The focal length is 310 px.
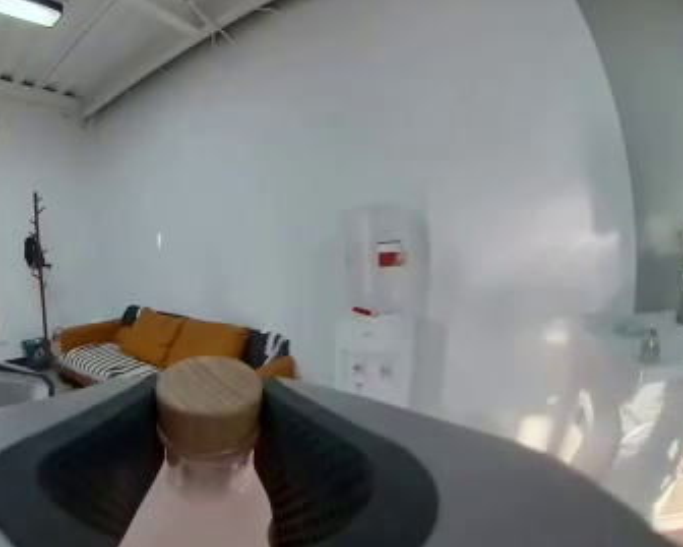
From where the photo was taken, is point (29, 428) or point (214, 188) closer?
point (29, 428)

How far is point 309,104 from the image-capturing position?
1.627 m

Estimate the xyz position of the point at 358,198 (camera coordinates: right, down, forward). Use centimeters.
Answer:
(9.8, -38.0, 160.2)

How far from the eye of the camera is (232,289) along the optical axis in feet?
6.273

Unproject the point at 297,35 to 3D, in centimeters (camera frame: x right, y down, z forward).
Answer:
(-15.8, -145.6, 159.1)

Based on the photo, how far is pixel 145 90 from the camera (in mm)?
2066

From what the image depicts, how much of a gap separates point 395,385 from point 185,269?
160.5 centimetres

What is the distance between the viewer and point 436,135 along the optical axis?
1448mm

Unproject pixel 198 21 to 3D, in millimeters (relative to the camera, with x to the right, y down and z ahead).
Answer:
(-859, -1800, 1576)

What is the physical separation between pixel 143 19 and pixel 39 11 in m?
0.904

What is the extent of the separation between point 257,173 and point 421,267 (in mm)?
1080

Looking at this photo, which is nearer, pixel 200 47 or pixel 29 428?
pixel 29 428

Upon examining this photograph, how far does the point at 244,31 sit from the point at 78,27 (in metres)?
1.345

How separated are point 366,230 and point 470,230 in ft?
1.629

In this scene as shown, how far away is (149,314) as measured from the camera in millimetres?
2009

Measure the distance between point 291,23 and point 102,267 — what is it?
2.808 meters

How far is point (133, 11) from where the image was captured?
1360 millimetres

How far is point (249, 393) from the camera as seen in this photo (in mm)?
87

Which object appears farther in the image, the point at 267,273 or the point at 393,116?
the point at 267,273

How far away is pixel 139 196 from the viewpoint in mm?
2174

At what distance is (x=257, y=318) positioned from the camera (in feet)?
6.131
